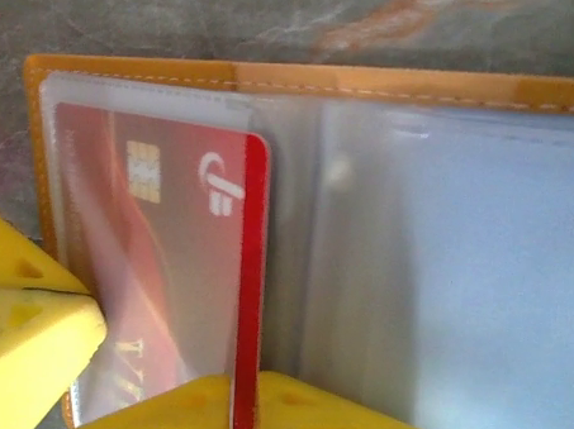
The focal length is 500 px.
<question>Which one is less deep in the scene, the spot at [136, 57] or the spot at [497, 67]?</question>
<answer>The spot at [497, 67]</answer>
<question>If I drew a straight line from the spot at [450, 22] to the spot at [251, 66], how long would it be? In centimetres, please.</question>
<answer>3.3 cm</answer>
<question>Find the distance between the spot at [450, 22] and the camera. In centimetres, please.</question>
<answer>7.0 cm</answer>
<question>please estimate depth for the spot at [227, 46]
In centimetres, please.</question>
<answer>9.1 cm</answer>
